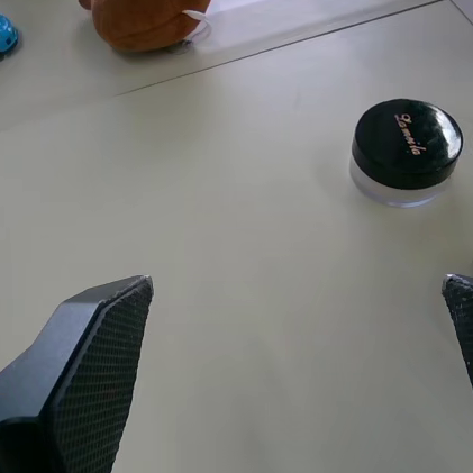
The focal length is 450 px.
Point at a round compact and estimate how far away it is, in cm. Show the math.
Location: (407, 149)
Edge pixels: (387, 204), (421, 103)
Size in the image = √((421 − 387)² + (204 − 103)²) = 107 px
Actual size ≈ 5.6 cm
Distance = focal length × actual size ÷ size in the image = 450 × 5.6 ÷ 107 = 23.6 cm
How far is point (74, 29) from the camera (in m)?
0.342
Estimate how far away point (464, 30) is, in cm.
30.1
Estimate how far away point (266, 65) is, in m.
0.298
